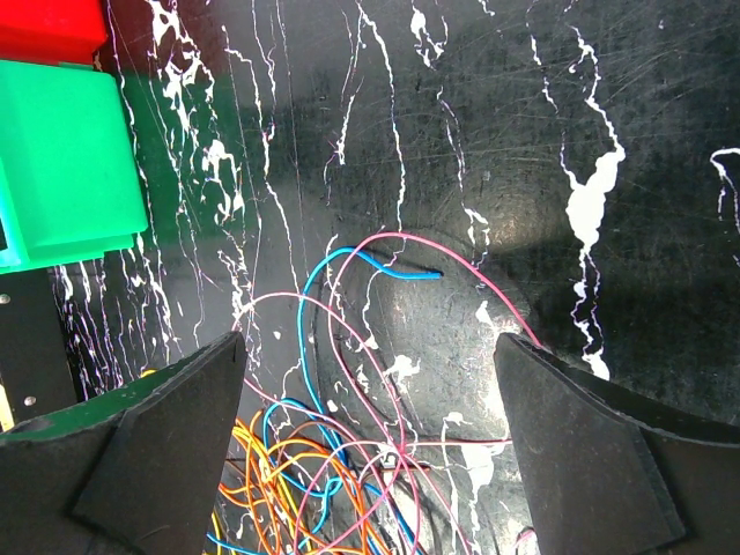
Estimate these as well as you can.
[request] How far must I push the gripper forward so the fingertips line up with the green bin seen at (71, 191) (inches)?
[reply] 5.2
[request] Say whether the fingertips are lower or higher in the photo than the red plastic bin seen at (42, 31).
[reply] Lower.
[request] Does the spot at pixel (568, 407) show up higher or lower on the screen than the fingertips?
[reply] Lower.
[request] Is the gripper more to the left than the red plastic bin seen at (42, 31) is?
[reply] No.
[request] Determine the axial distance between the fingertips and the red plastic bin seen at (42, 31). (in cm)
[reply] 19.7
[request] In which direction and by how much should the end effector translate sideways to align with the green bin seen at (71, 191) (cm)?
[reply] 17.9 left
